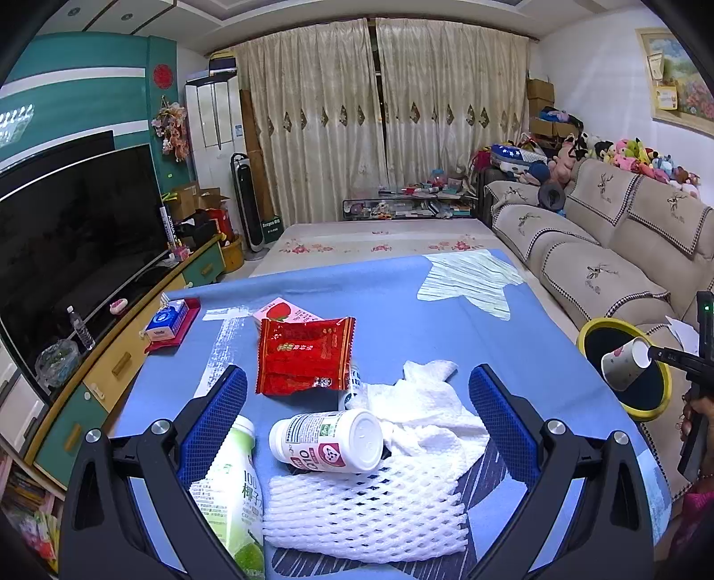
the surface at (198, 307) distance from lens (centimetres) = 41
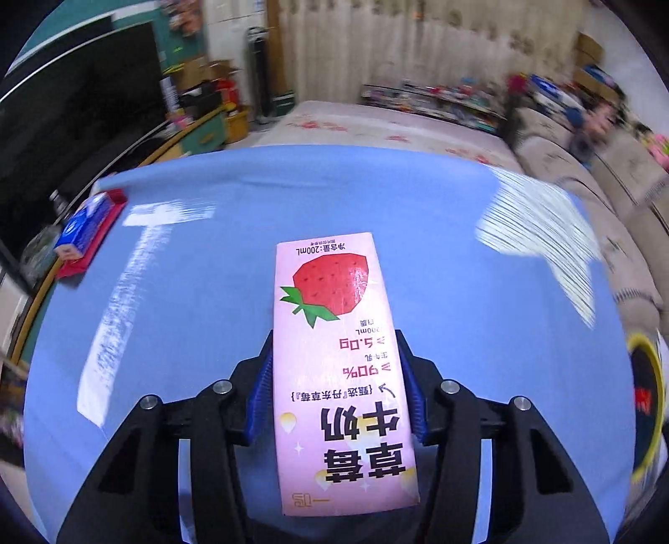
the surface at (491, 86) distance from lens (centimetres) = 155
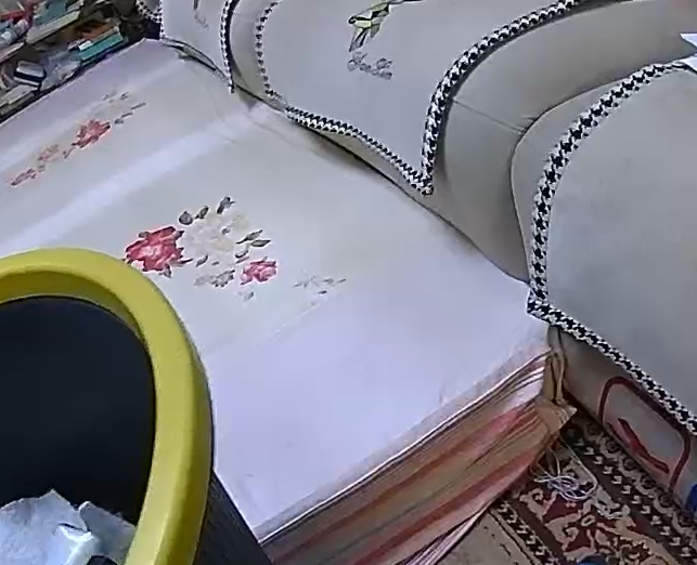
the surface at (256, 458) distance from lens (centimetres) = 75
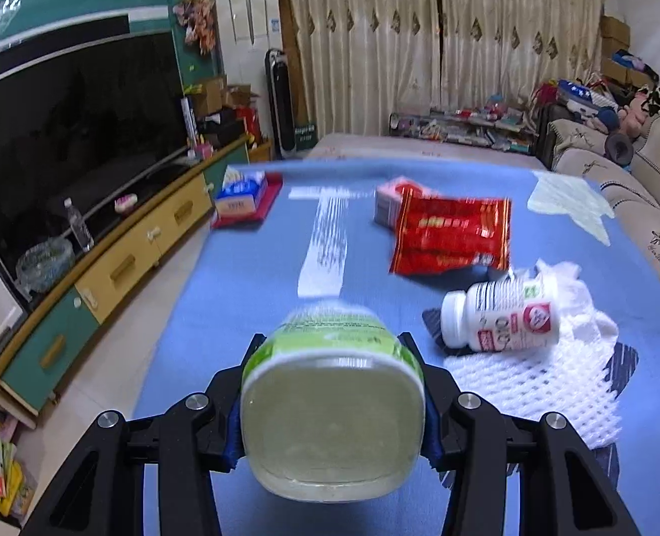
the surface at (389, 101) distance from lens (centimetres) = 245
